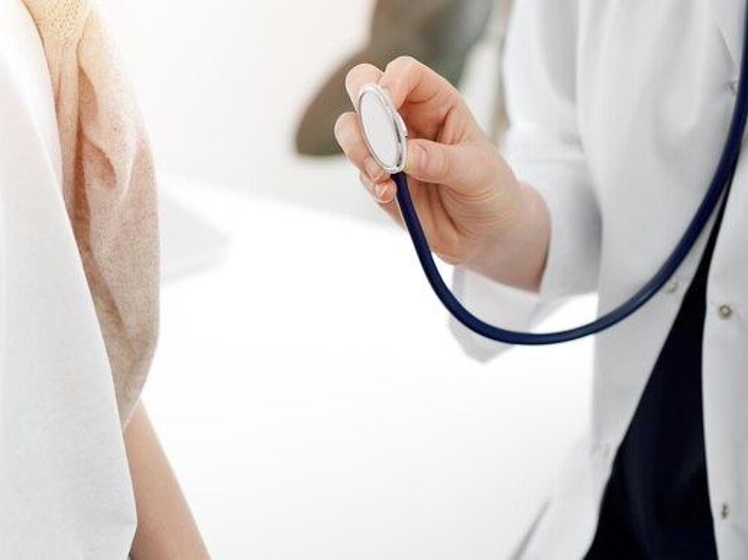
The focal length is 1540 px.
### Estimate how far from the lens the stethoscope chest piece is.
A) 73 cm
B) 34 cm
A)

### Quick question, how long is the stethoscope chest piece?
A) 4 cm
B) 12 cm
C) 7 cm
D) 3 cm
A)

